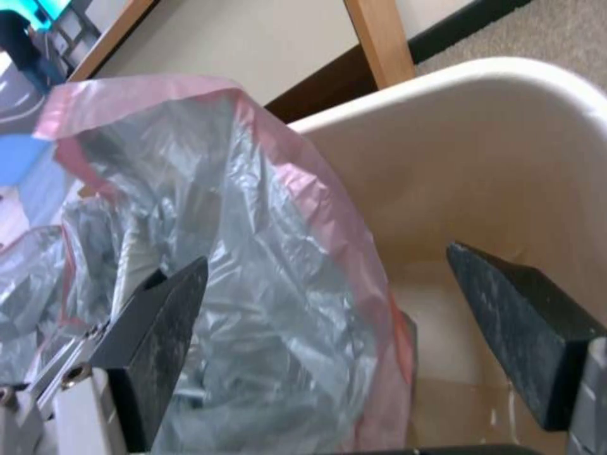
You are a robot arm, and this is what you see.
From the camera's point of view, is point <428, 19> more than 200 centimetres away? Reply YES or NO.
NO
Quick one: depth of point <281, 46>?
I'd say 38 centimetres.
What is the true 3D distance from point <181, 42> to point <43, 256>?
Looks like 84 centimetres.
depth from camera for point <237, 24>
The camera is 36 centimetres from point <237, 24>.
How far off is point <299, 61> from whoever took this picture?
39 centimetres.
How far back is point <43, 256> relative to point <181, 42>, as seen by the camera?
My estimate is 51 centimetres.
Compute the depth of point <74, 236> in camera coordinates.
It's 81 centimetres away.
